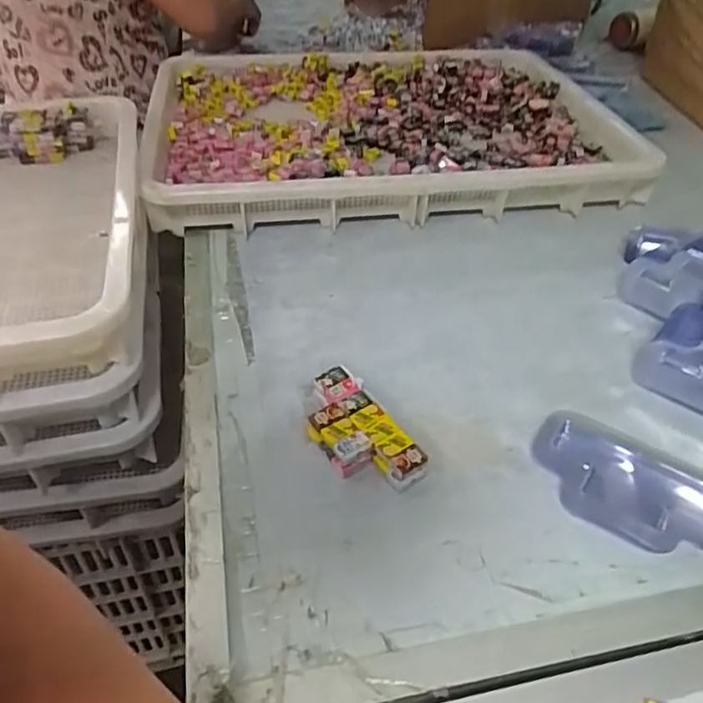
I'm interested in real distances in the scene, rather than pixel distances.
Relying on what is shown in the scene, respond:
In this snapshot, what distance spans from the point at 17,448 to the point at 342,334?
0.301m

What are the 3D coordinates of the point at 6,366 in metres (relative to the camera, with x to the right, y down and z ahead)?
(-0.273, 0.012, 0.483)

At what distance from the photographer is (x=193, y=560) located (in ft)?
1.312

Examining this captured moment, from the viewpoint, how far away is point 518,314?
0.595 meters

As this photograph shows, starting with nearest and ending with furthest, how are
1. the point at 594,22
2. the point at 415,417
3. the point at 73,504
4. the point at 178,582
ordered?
the point at 415,417 → the point at 73,504 → the point at 178,582 → the point at 594,22

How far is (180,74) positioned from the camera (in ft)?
3.114

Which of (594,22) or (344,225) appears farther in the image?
(594,22)

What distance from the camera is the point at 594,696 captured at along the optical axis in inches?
13.39

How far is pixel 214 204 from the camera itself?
677 mm

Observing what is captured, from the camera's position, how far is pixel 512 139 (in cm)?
86.7

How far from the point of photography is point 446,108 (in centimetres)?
93.4

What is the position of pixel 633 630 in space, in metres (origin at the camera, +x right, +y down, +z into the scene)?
(0.171, 0.169, 0.370)

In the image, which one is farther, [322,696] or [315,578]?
[315,578]

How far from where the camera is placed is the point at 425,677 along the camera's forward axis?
34.7cm

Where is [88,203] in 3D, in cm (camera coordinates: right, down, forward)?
(-29.8, -16.7, 69.0)

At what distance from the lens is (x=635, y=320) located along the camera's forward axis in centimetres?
60.1

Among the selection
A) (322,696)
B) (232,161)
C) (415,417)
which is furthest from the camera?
(232,161)

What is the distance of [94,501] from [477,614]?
38.9 centimetres

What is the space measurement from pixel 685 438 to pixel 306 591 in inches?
12.57

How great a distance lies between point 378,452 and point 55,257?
16.33 inches

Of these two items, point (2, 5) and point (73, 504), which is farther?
point (2, 5)

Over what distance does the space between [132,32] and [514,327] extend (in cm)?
82.8

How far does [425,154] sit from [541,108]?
262 millimetres
